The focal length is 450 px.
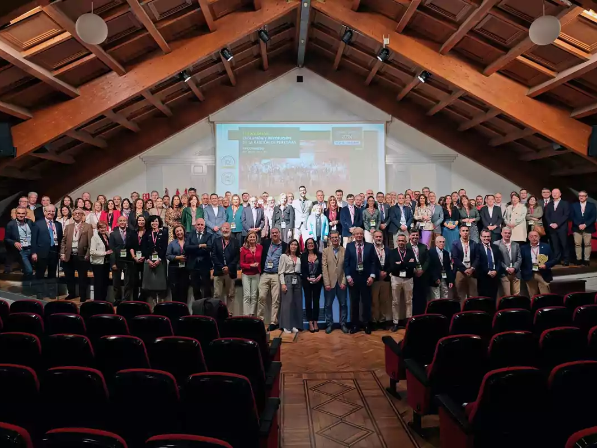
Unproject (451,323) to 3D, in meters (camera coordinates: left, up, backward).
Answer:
(-1.21, -0.79, -3.57)

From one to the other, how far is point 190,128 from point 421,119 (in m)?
5.59

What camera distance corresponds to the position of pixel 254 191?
1068cm

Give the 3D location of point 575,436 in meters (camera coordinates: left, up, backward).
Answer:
(-0.97, -0.75, -1.59)

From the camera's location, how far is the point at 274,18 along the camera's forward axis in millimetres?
7843

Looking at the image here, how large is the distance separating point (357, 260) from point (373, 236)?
450 millimetres

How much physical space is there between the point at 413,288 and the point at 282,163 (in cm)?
537

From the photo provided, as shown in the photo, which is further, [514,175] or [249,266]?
[514,175]

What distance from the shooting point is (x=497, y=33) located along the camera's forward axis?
665 cm

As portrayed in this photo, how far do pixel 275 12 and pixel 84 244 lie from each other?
4.97 metres

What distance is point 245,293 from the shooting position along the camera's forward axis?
6.22 m

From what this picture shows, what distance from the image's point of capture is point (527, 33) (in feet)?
20.5

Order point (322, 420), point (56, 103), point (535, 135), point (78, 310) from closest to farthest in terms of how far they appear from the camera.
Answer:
point (322, 420) < point (78, 310) < point (56, 103) < point (535, 135)

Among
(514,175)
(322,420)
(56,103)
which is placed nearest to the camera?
(322,420)

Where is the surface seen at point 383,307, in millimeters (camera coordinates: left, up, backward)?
(-1198, -1179, -6346)

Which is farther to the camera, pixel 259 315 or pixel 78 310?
pixel 259 315

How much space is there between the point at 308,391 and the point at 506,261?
363 centimetres

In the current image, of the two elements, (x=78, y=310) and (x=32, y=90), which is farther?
(x=32, y=90)

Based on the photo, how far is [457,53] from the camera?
7.69 meters

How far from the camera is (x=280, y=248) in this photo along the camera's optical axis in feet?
20.3

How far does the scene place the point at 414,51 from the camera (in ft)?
25.1

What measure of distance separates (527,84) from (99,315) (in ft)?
24.6

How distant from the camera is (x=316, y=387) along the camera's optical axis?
4.08 metres
